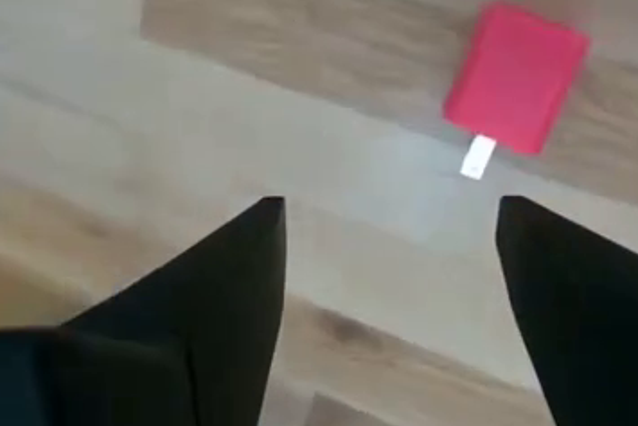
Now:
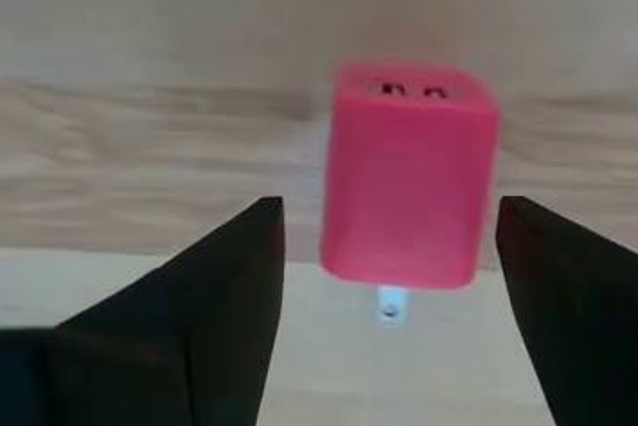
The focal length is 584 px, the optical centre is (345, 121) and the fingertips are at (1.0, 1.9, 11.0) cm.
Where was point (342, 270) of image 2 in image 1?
[455, 119]
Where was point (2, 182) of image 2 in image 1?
[243, 23]
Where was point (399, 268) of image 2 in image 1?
[493, 130]
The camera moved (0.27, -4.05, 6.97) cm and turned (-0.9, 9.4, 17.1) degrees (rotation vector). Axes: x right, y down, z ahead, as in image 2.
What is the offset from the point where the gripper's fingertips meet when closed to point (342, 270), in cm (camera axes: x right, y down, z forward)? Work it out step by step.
Same point in image 1: (455, 119)
Lens distortion: small
Without the rotation = (455, 119) rotated by (0.9, -9.4, -17.1) degrees = (353, 92)
Parallax in y = 92 - 270 = -178 px
Pixels from centre = 92 - 121 = -29 px
Depth = (focal length × move down - pixels from centre × move ahead) / parallax = (584 × (-4.05) - (-29) × 6.97) / (-178) = (-2365.2 - (-202.13)) / (-178) = -2163.07 / (-178) = 12.2 cm
Right of the camera = (x - centre x) × depth / focal length = (342 - 345) × 12.2 / 584 = -0.1 cm
Down from the camera = (y - centre y) × depth / focal length = (270 - 121) × 12.2 / 584 = 3.1 cm
Offset = (right, down, depth) - fingertips = (-0.1, 3.1, 12.2) - (1.0, 1.9, 11.0) = (-1.1, 1.2, 1.2) cm
Would closing now pinch that exact spot? maybe
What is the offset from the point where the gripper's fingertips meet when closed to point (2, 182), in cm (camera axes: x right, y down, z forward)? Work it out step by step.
Same point in image 1: (243, 23)
Lens distortion: small
Without the rotation = (243, 23) rotated by (0.9, -9.4, -17.1) degrees = (114, 60)
Parallax in y = 60 - 182 = -122 px
Pixels from centre = 60 - 121 = -61 px
Depth = (focal length × move down - pixels from centre × move ahead) / parallax = (584 × (-4.05) - (-61) × 6.97) / (-122) = (-2365.2 - (-425.17)) / (-122) = -1940.03 / (-122) = 15.9 cm
Right of the camera = (x - centre x) × depth / focal length = (2 - 345) × 15.9 / 584 = -9.3 cm
Down from the camera = (y - centre y) × depth / focal length = (182 - 121) × 15.9 / 584 = 1.7 cm
Offset = (right, down, depth) - fingertips = (-9.3, 1.7, 15.9) - (1.0, 1.9, 11.0) = (-10.3, -0.2, 4.9) cm
Would closing now pinch that exact spot? no
